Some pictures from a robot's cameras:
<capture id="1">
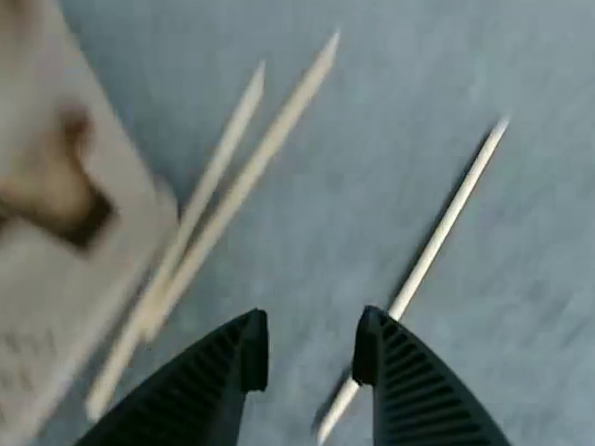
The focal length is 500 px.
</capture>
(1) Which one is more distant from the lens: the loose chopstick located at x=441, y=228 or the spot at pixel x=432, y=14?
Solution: the spot at pixel x=432, y=14
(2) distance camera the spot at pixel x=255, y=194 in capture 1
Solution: 26.4cm
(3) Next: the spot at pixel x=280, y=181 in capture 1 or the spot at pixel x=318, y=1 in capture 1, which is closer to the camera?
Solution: the spot at pixel x=280, y=181 in capture 1
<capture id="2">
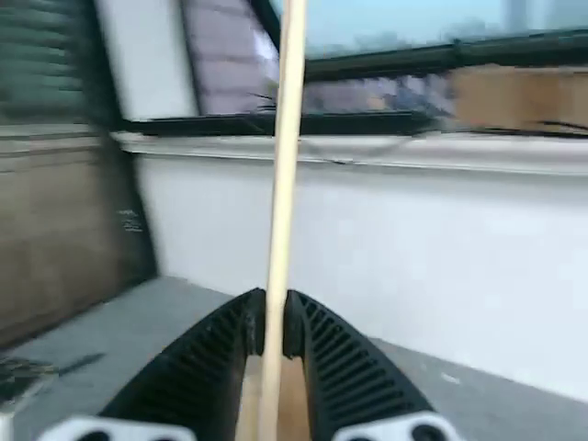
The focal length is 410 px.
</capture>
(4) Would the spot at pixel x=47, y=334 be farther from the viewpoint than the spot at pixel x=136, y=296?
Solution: nope
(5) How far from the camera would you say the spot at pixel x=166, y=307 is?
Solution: 67.0cm
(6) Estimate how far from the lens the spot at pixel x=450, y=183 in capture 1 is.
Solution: 27.2cm
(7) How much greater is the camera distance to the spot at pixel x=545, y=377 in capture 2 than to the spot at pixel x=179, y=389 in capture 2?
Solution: 34.8cm
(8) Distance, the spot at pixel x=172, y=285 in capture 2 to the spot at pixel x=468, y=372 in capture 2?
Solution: 50.8cm
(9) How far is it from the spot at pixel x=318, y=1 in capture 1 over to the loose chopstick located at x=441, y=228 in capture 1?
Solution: 16.9cm
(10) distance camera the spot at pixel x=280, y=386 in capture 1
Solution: 22.9cm
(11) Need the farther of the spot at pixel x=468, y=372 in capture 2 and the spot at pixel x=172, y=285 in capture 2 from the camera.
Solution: the spot at pixel x=172, y=285 in capture 2
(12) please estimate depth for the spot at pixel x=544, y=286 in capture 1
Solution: 25.3cm
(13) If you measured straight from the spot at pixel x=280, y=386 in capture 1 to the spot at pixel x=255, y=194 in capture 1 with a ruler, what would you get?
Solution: 9.9cm
